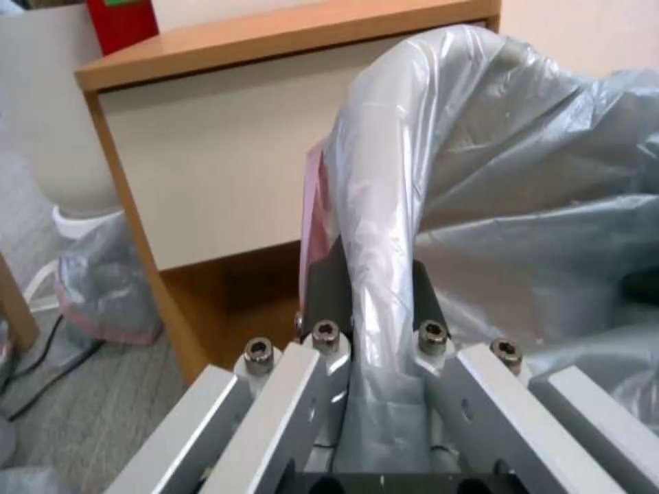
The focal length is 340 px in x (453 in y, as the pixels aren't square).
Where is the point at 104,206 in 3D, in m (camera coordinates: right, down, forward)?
(-0.618, -0.084, 0.910)

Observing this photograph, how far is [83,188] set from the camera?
872 mm

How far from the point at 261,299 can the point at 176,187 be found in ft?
1.168

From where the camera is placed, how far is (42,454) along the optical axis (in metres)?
0.556

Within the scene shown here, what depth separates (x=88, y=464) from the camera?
0.534 m

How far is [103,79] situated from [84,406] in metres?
0.540

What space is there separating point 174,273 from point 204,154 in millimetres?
148

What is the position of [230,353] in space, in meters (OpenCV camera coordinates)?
(-0.169, 0.136, 0.570)

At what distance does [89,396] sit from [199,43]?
58.6 cm

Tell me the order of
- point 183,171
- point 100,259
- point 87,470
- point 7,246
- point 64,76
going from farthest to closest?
point 7,246
point 64,76
point 100,259
point 87,470
point 183,171

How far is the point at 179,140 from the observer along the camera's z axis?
1.029 ft

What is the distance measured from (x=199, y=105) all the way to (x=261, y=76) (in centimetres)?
6.0

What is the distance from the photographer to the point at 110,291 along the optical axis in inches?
25.28

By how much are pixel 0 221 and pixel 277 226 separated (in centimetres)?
148.2

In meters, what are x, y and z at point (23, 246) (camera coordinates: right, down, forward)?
(-1.014, -0.001, 1.096)

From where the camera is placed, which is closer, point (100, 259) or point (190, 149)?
point (190, 149)

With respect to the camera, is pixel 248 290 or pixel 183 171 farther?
pixel 248 290

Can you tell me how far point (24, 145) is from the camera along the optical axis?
81.6 cm

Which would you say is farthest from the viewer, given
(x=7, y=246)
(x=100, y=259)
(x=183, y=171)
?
(x=7, y=246)

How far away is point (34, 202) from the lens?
1341 millimetres

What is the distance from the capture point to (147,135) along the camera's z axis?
30.9 cm

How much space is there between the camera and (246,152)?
1.072ft
